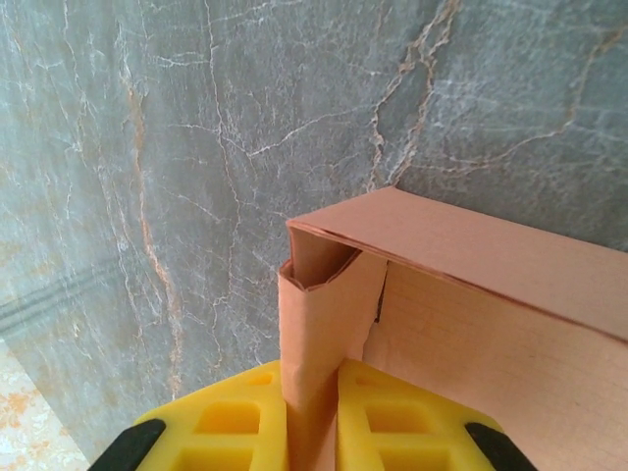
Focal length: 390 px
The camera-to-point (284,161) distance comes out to 4.1 inches.
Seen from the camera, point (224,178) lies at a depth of 4.8 inches.
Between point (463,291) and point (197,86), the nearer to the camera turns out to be point (463,291).
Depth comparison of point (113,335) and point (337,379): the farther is point (113,335).
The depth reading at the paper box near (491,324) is 3.2 inches.
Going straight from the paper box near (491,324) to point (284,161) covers 2.5 inches.
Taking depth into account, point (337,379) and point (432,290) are 1.1 inches apart.
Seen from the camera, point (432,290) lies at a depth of 3.4 inches.
